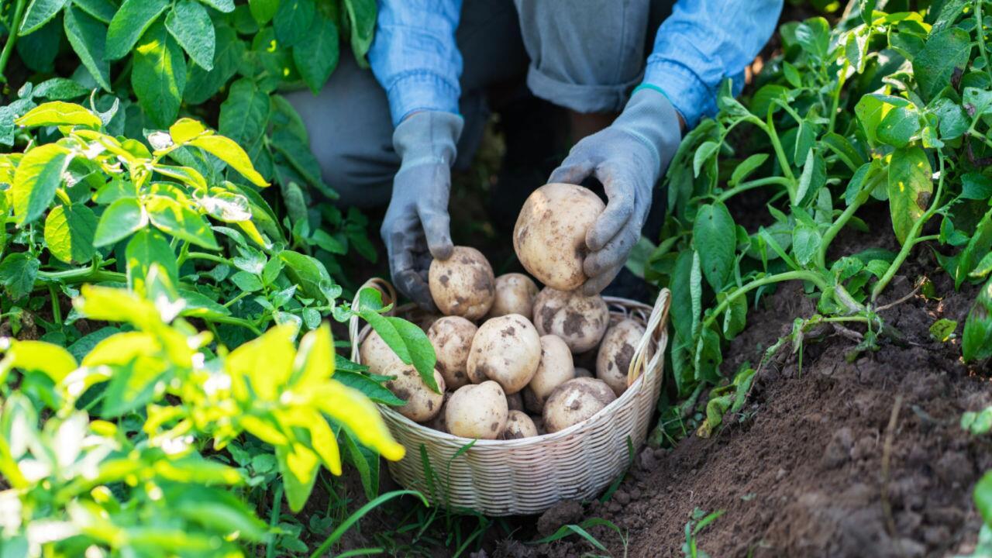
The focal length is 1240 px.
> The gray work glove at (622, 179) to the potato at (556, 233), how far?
85 mm
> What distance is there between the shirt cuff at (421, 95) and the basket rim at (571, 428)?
433 mm
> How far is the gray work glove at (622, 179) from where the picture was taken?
1198 mm
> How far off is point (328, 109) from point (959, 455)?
784 mm
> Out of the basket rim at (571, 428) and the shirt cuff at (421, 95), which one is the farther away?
The shirt cuff
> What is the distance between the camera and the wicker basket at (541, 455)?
1136 mm
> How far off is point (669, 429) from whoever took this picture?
1227 mm
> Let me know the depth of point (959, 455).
928 mm
